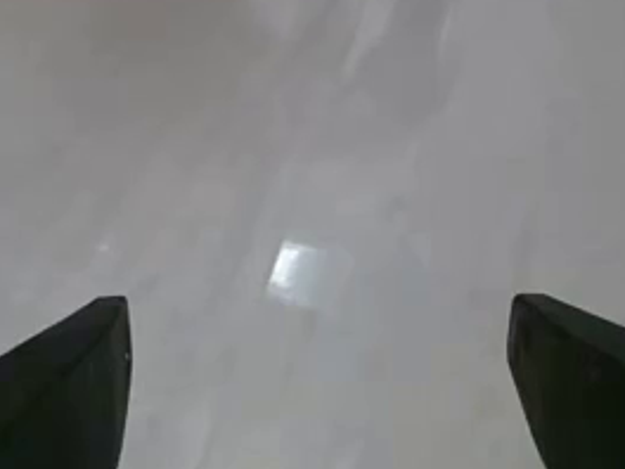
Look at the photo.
Q: which one is more distant the surface at column 353, row 226 or the surface at column 178, row 74
1. the surface at column 353, row 226
2. the surface at column 178, row 74
A: 2. the surface at column 178, row 74
Q: which one is more distant the surface at column 557, row 387 or the surface at column 375, row 91
1. the surface at column 557, row 387
2. the surface at column 375, row 91
A: 2. the surface at column 375, row 91
Q: Quick one: depth of the surface at column 176, row 214?
1. 22.7 centimeters
2. 38.5 centimeters
3. 13.4 centimeters
A: 1. 22.7 centimeters
Q: what is distance between the surface at column 129, row 110 and the surface at column 178, row 74
Report lengths in centimeters.
A: 2.4 centimeters
Q: I want to know how far the surface at column 129, row 110 is from the camera.
1. 25.1 centimeters
2. 44.9 centimeters
A: 1. 25.1 centimeters
Q: What's the depth of the surface at column 614, row 235 in this frame?
1. 23.3 centimeters
2. 45.0 centimeters
3. 86.8 centimeters
A: 1. 23.3 centimeters
Q: Estimate how far the surface at column 557, row 387 lies from the surface at column 353, row 226 in the physical scene.
1. 29.7 centimeters
2. 65.0 centimeters
3. 13.6 centimeters
4. 6.2 centimeters
A: 3. 13.6 centimeters
